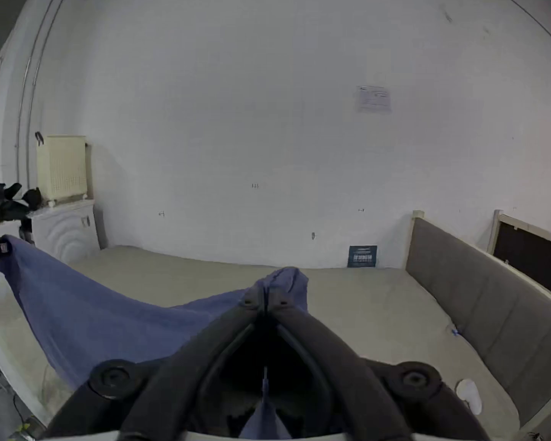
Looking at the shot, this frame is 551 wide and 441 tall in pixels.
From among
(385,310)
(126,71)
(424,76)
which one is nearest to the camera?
(385,310)

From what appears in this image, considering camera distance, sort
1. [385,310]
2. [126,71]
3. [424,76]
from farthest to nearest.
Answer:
1. [126,71]
2. [424,76]
3. [385,310]

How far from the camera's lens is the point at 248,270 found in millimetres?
1209

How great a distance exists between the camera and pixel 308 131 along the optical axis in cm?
110.7

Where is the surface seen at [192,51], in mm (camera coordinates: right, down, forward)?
(-533, -1072, 1039)

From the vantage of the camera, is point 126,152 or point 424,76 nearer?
point 424,76

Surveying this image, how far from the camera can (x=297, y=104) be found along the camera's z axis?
42.31 inches

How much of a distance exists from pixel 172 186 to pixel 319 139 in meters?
0.94

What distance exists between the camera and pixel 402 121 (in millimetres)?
1024

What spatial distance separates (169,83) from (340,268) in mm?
1587

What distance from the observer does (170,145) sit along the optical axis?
1.21 meters

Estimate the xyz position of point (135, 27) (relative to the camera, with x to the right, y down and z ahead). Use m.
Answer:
(-1.122, -1.495, 0.991)

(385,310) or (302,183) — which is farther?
(302,183)

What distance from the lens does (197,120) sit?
1153 millimetres

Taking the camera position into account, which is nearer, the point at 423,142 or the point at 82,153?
the point at 423,142

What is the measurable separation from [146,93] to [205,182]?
783mm

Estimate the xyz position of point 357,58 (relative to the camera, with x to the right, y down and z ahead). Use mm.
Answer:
(487, -912, 953)

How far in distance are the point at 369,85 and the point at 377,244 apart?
92.8cm

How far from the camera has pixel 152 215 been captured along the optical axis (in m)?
1.33

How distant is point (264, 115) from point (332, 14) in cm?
81.8

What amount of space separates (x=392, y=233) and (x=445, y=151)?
62.8 cm

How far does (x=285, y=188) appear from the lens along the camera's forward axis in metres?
1.20

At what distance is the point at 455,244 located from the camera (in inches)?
27.46
